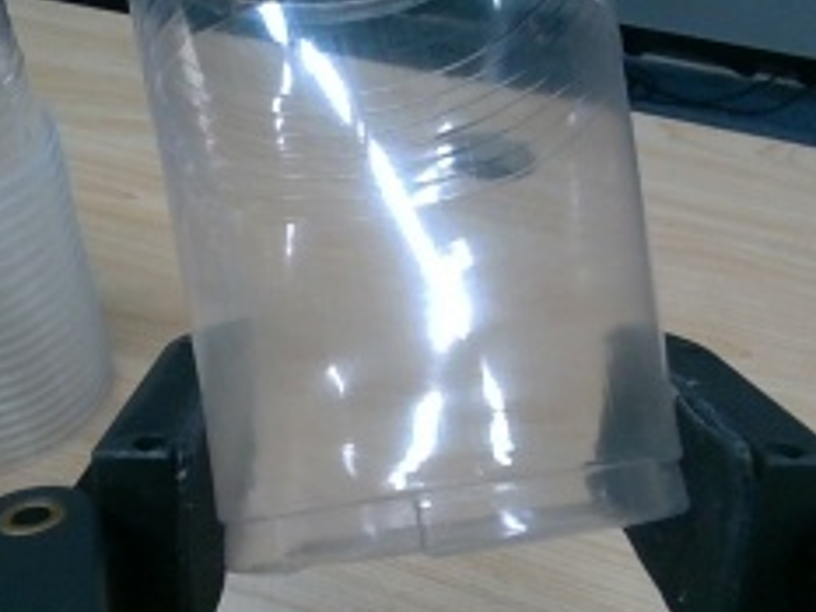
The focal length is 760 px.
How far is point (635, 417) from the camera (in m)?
0.08
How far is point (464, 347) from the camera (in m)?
0.08
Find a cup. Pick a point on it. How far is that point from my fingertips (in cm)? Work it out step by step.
Where the fingertips would meet: pixel (412, 393), depth ≈ 11.2 cm
Cup: pixel (400, 246), depth ≈ 7.6 cm
Forward = object depth − fingertip depth = 7.6 − 11.2 = -3.6 cm
Right of the fingertips ≈ -0.4 cm
Down from the fingertips ≈ -1.7 cm
Distance = √(forward² + right² + down²) = √((-3.6)² + (-0.4)² + (-1.7)²) = 4.0 cm
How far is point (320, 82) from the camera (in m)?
0.08
